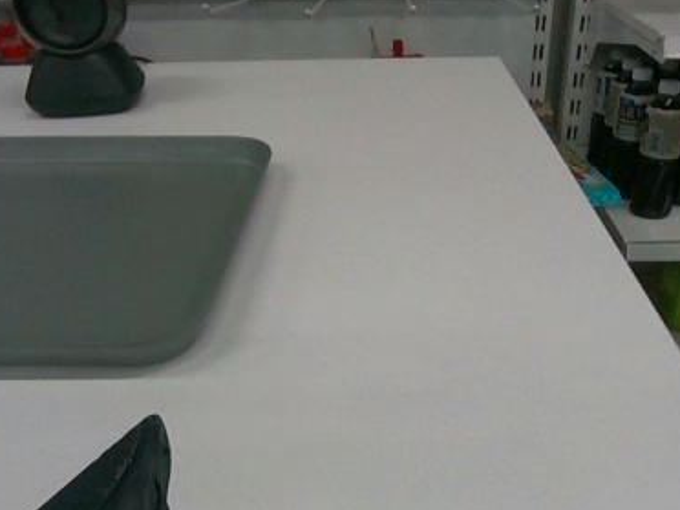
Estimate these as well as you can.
Prompt: Give the 3D distance separating pixel <443, 452> and pixel <368, 52>. Measure in centimetres.
Response: ~110.0 cm

Prompt: Quick one: depth of pixel <461, 139> in centimetres?
Response: ~58.8 cm

Prompt: How far from the camera would you say pixel <538, 74> is in centimetres?
Response: ~131.2 cm

